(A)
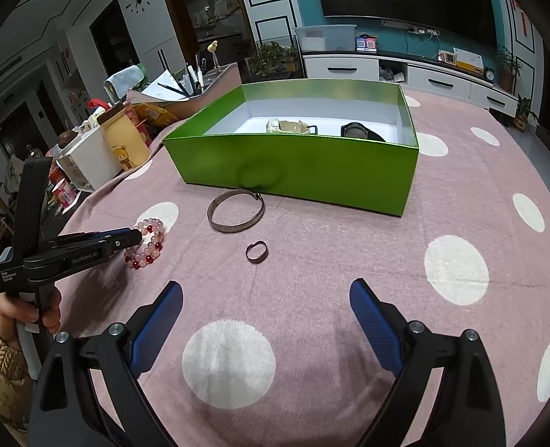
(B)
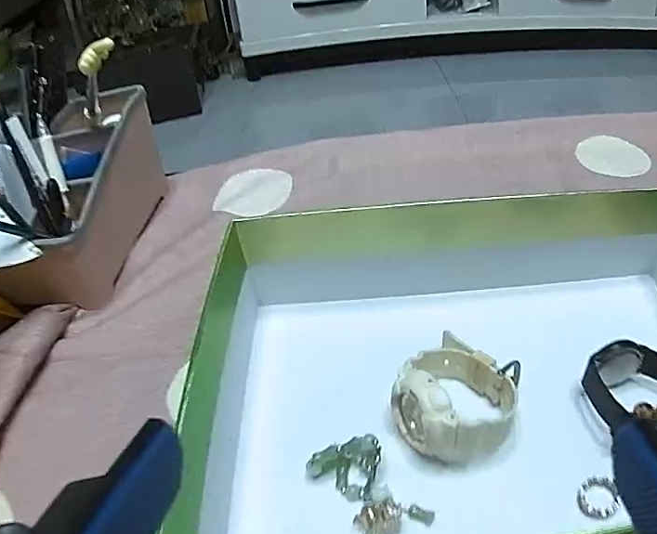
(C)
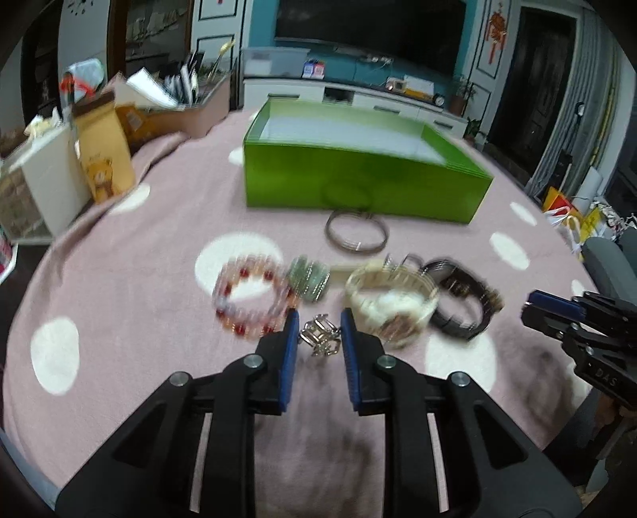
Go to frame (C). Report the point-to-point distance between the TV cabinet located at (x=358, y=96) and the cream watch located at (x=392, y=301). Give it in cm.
approx 193.6 cm

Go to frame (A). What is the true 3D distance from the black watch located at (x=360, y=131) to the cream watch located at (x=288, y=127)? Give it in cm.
Best guess: 10.8 cm.

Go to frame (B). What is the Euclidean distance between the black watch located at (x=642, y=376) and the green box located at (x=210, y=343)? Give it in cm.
I get 24.0 cm.

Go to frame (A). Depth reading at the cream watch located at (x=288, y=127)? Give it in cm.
The depth is 30.6 cm.

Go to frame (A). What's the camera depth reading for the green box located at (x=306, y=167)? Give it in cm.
The camera is 18.9 cm from the green box located at (x=306, y=167).

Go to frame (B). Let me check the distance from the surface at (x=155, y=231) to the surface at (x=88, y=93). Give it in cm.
About 13.3 cm apart.

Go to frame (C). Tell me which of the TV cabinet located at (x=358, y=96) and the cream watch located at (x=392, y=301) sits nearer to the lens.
The cream watch is closer to the camera.

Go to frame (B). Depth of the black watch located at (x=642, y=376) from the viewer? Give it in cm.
Somewhere near 28.9 cm.

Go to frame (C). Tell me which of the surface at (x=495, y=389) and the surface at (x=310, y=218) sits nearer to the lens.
Looks like the surface at (x=495, y=389).

